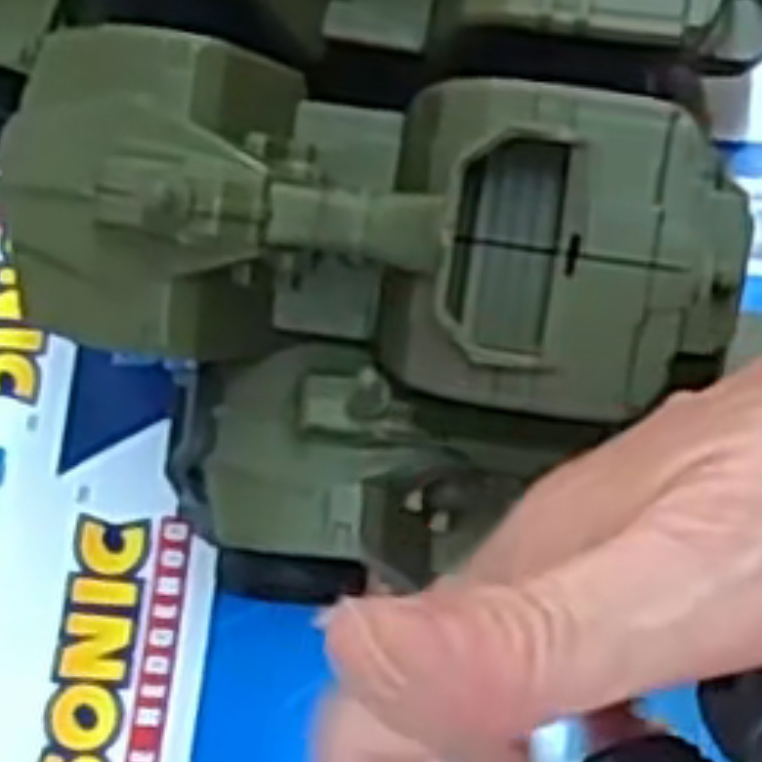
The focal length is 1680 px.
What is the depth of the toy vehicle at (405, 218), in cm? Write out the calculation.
Edges: (0, 157), (745, 274)
Physical size ≈ 19.5 cm
Apparent size = √((745 - 0)² + (274 - 157)²) = 754 px
Distance from the camera = focal length × physical size / apparent size = 1680 × 19.5 / 754 = 43.4 cm
